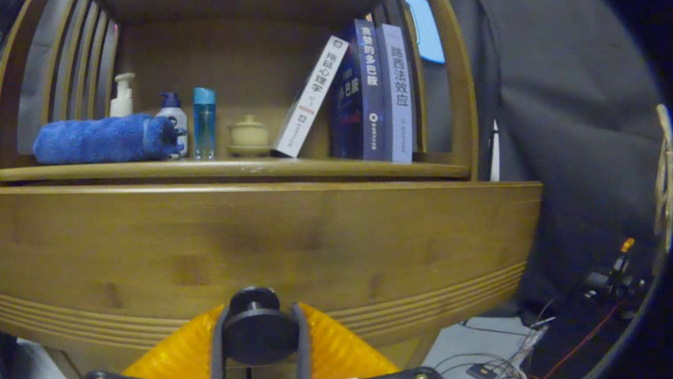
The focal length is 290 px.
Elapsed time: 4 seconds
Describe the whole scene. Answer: A wooden shelf unit holds a rolled blue towel, some bottles, a small lidded pot and a few books, with a curved wooden front below. Orange gripper fingers reach in from the bottom edge. Dark fabric hangs on the right, with cables and some equipment below it.
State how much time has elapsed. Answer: 4 seconds
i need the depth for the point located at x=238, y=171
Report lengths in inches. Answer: Depth: 9.0in.
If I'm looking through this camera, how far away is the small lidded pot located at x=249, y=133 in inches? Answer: 17.9in from the camera.
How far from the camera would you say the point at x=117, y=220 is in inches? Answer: 4.6in from the camera.
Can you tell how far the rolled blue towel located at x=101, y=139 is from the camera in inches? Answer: The rolled blue towel located at x=101, y=139 sits about 8.7in away.
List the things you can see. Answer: I can see a rolled blue towel, several bottles, a small lidded pot, books, a wooden shelf unit, dark fabric, cables and an orange gripper.
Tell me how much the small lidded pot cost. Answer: I can't tell what the pot cost from a photo.
